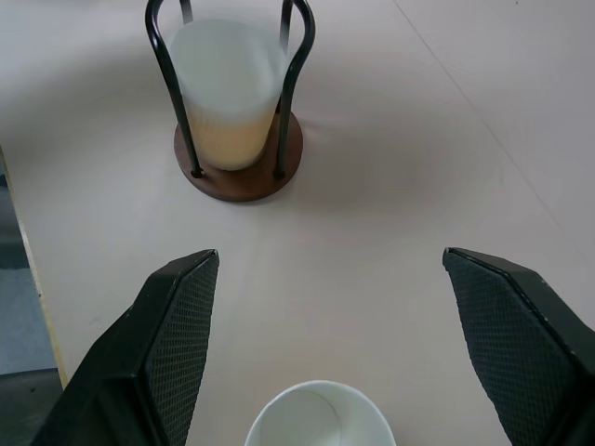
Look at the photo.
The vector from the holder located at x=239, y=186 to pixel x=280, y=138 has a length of 6 centimetres.
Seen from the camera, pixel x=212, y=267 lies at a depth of 10 centimetres.
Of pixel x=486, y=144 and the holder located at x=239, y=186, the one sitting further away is pixel x=486, y=144.
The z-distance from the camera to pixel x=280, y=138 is 25 centimetres.
